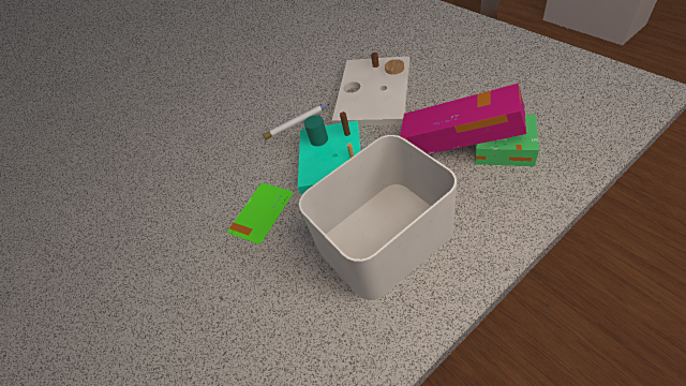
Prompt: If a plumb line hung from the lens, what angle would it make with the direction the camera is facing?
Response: about 39 degrees

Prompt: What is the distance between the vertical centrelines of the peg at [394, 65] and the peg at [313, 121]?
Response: about 18.6 cm

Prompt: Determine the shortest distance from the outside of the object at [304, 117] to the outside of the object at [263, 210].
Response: about 8.4 cm

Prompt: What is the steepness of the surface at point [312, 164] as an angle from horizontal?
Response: about 0 degrees

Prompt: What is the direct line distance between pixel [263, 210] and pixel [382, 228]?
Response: about 16.1 cm

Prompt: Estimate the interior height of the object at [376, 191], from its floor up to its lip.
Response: about 8.6 cm

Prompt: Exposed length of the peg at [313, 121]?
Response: about 3.4 cm

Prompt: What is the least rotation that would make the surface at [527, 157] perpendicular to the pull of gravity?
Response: about 90 degrees

